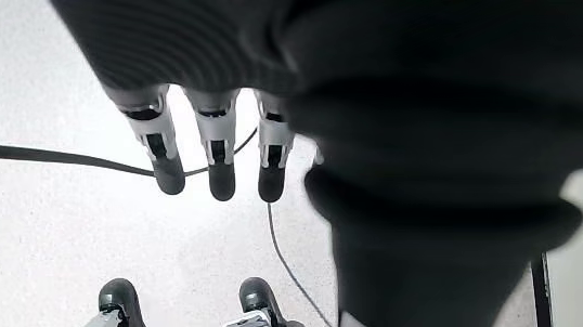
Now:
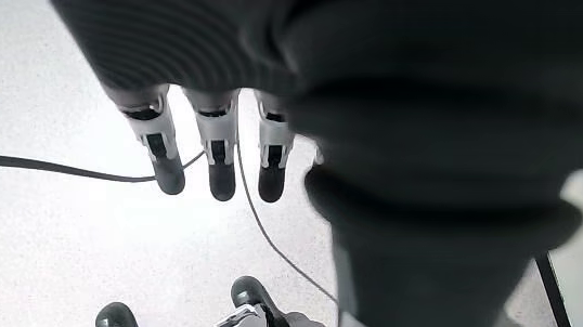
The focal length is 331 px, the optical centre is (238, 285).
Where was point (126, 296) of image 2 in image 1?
[132, 274]
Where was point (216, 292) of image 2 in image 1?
[222, 288]
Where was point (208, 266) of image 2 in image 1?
[220, 261]
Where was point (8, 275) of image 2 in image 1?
[14, 230]
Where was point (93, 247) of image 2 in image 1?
[108, 219]
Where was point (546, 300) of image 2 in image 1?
out of view
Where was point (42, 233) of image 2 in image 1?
[57, 194]
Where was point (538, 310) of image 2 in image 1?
out of view
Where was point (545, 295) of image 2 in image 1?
out of view
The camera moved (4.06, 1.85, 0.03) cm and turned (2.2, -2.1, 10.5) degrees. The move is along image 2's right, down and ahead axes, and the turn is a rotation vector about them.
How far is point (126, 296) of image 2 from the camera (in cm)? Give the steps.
Match in image 1: (132, 274)
Lens distortion: small
Corrected for the turn = (132, 274) rotated by (-2.2, 2.1, -10.5) degrees = (146, 305)
Disparity in x = 146 - 126 = 20 px
Pixels from centre = 146 - 238 = -92 px
Depth = (focal length * move right - pixels from centre * move ahead) / disparity = (331 * 4.06 - (-92) * 0.03) / 20 = (1343.86 - (-2.76)) / 20 = 1346.62 / 20 = 67.3 cm
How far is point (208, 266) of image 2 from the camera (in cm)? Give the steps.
Match in image 1: (220, 261)
Lens distortion: small
Corrected for the turn = (220, 261) rotated by (-2.2, 2.1, -10.5) degrees = (229, 276)
Disparity in x = 229 - 208 = 21 px
Pixels from centre = 229 - 238 = -9 px
Depth = (focal length * move right - pixels from centre * move ahead) / disparity = (331 * 4.06 - (-9) * 0.03) / 21 = (1343.86 - (-0.27)) / 21 = 1344.13 / 21 = 64.0 cm
